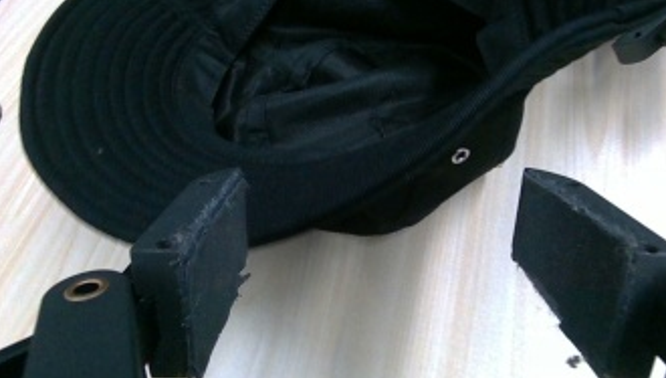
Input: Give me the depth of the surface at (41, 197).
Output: 30.2 centimeters
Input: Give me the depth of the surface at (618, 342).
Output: 7.3 centimeters
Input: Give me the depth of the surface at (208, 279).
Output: 8.0 centimeters
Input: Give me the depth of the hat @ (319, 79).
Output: 29.8 centimeters
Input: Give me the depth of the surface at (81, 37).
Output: 24.3 centimeters
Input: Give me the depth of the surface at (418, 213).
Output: 23.2 centimeters
